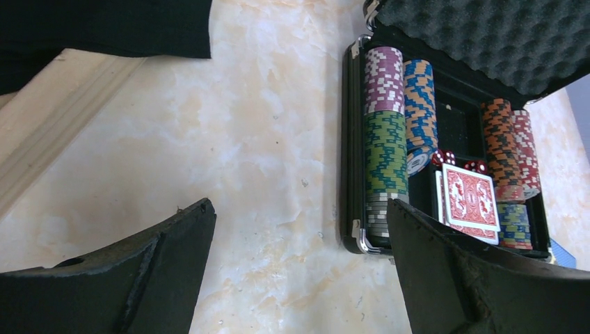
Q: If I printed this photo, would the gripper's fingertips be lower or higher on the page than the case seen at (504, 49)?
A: Lower.
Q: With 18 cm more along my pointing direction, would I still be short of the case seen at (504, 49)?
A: Yep.
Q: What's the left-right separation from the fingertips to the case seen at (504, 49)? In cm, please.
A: 23.3 to the right
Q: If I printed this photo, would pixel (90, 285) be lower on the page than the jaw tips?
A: Yep.
